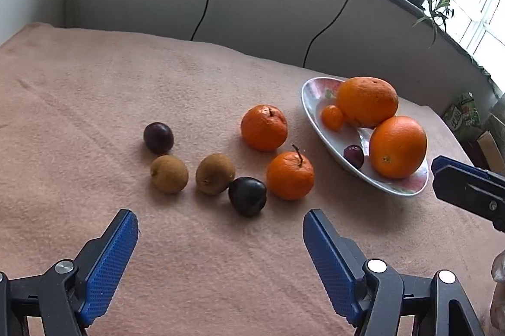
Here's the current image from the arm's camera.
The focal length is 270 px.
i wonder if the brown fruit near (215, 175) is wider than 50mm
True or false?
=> false
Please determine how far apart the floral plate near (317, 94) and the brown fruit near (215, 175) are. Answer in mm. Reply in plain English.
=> It comes to 179mm.
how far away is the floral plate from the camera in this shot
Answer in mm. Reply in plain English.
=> Estimated at 289mm.
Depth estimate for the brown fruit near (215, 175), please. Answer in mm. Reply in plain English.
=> 177mm.
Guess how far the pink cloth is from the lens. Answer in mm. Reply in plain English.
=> It's 123mm away.
